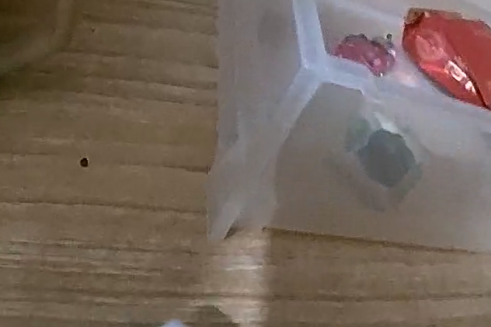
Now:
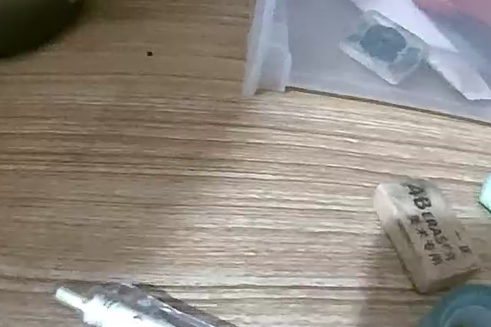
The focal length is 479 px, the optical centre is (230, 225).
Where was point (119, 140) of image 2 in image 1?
out of view
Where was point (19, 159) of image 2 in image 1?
out of view
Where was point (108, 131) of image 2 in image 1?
[34, 311]
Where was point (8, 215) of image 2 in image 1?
out of view
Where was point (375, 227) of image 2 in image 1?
out of view
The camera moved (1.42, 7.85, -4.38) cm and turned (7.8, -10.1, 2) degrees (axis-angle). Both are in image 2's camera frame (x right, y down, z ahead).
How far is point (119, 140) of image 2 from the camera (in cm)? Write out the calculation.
Same point in image 1: out of view, so can't triangulate
Depth by eye ≈ 17.1 cm
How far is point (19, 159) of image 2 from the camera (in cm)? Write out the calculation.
Same point in image 1: out of view, so can't triangulate
Depth by eye ≈ 16.1 cm
